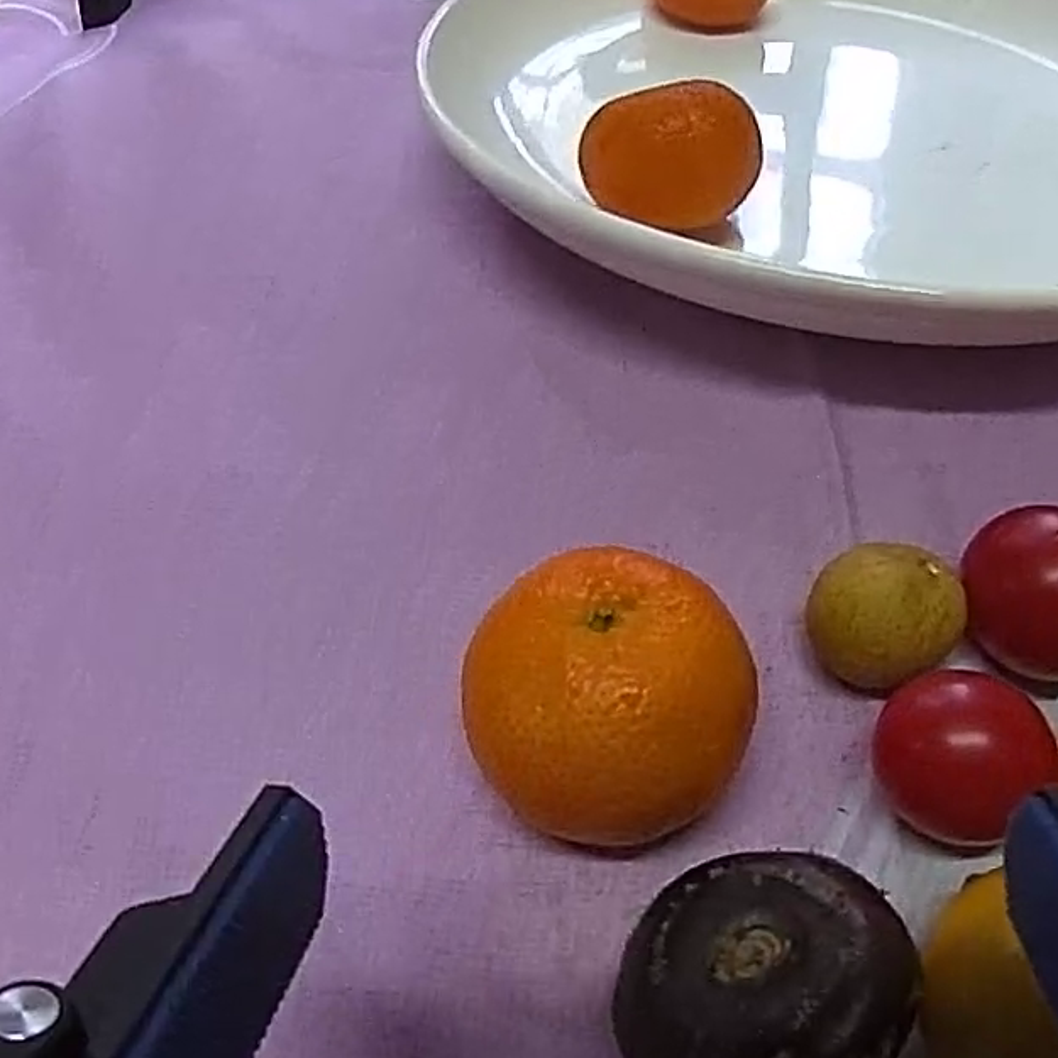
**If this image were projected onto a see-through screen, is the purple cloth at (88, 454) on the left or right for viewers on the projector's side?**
Left.

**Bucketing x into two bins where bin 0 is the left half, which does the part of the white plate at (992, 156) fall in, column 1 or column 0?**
Column 1.

